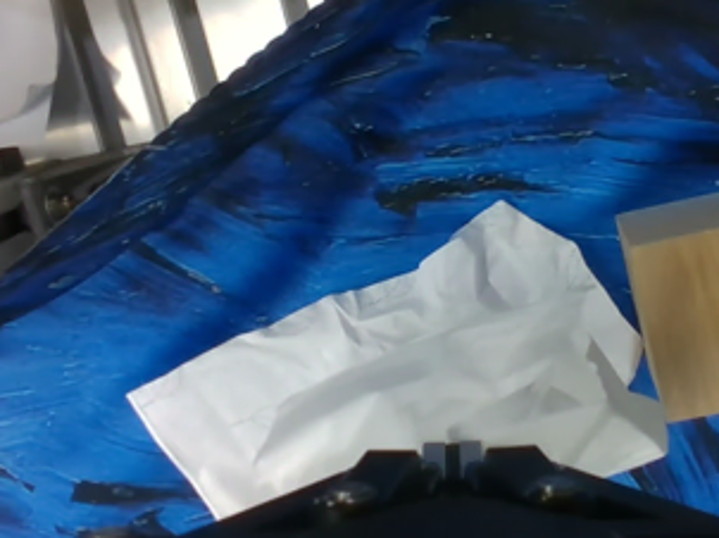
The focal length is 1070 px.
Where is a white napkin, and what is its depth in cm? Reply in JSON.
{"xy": [477, 351], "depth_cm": 40.0}
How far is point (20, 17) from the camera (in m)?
0.39
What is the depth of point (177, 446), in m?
0.41
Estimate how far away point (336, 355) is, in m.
0.40
